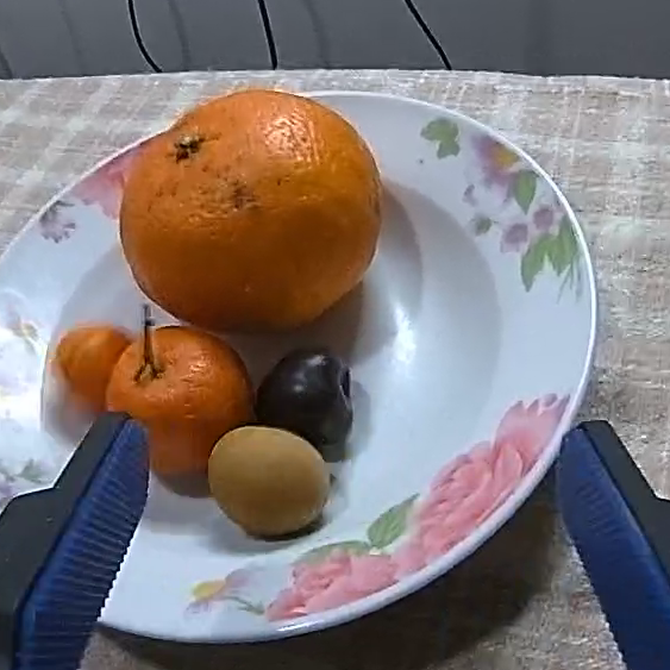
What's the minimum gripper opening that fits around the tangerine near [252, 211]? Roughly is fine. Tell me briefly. Close to 69 mm.
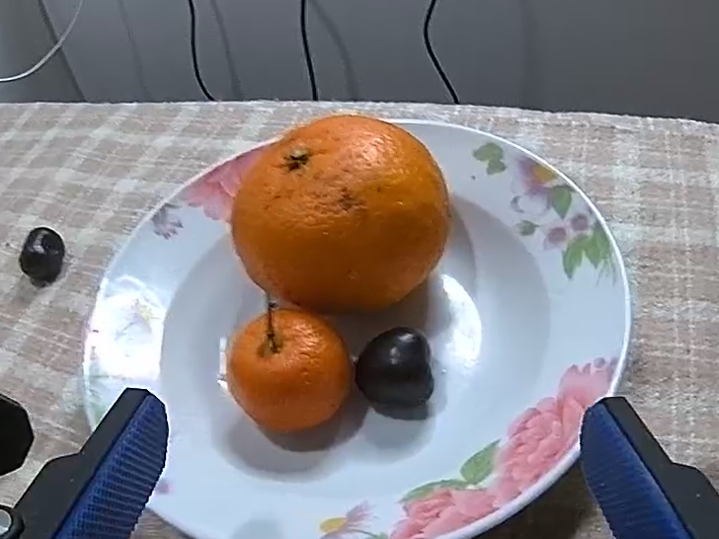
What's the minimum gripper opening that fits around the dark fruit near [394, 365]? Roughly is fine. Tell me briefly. Close to 22 mm.
